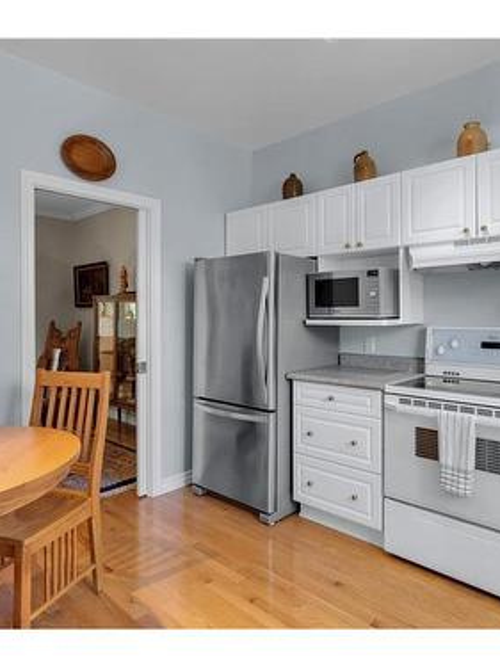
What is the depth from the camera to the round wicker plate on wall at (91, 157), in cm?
268.2
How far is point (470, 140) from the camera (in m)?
2.348
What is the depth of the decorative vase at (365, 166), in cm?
280.5
